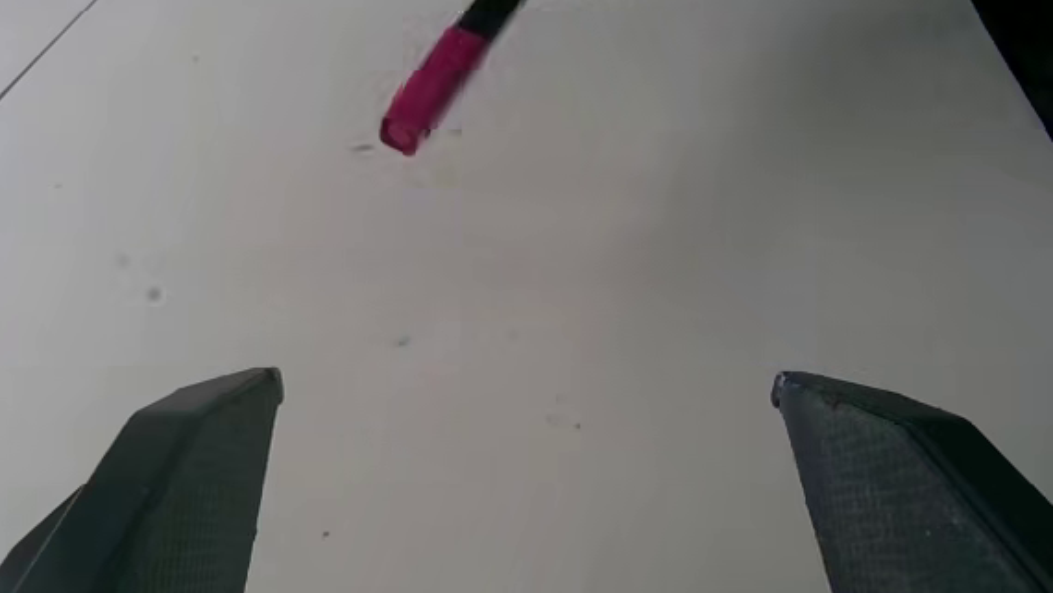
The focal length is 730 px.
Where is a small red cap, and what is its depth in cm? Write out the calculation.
Position in the image: (422, 100)
Opposite edges: (390, 147), (470, 34)
Span in pixels = sqrt((470 - 390)^2 + (147 - 34)^2) = 138 px
Physical span: about 3.2 cm
Depth = focal length * physical span / span in pixels = 730 * 3.2 / 138 = 16.9 cm
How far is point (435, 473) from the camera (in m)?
0.16
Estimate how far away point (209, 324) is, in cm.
20.0
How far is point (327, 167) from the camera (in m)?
0.24
